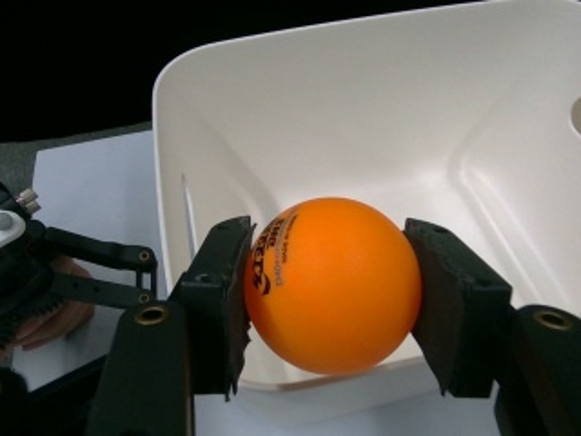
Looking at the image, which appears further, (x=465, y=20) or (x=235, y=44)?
(x=465, y=20)

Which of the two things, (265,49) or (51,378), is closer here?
(265,49)

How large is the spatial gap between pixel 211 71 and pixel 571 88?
0.231m

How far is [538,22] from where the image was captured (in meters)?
0.252

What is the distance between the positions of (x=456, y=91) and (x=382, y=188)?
0.094 m

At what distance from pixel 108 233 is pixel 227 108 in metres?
0.155

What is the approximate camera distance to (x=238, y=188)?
0.996 feet

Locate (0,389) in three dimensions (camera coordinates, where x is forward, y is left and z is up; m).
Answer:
(0.052, 0.039, -0.023)

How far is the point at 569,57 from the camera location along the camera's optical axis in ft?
0.830

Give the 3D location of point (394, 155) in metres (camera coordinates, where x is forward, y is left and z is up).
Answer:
(0.324, -0.085, 0.051)

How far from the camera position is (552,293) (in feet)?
0.929

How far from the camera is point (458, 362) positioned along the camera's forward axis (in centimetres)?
7.0

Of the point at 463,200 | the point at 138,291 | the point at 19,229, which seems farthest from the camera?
the point at 463,200

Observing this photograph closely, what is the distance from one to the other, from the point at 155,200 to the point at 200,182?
106mm

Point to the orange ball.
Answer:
[331, 284]

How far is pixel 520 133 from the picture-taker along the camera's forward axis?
0.968 feet

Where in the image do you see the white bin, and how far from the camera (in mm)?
(413, 109), 292 mm

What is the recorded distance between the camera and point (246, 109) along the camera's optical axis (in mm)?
257

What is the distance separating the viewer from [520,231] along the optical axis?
1.011 feet
